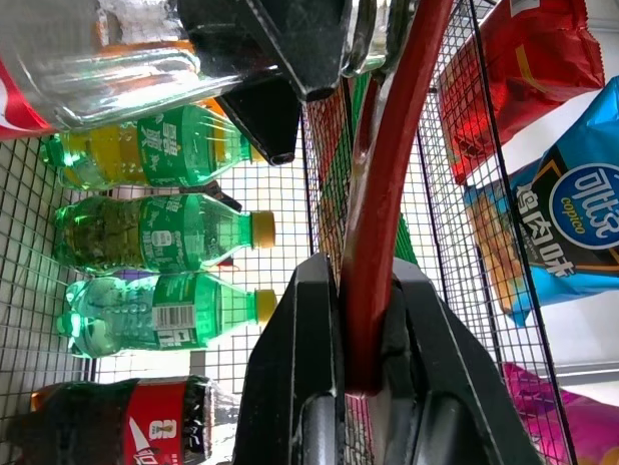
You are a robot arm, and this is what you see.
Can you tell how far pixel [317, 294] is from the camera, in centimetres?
The camera is 7.3 centimetres from pixel [317, 294].

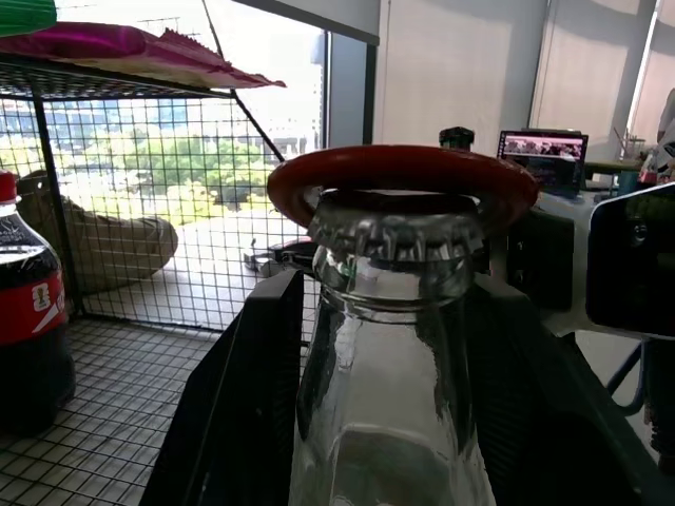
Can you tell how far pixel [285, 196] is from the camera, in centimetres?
The camera is 7.6 centimetres from pixel [285, 196].

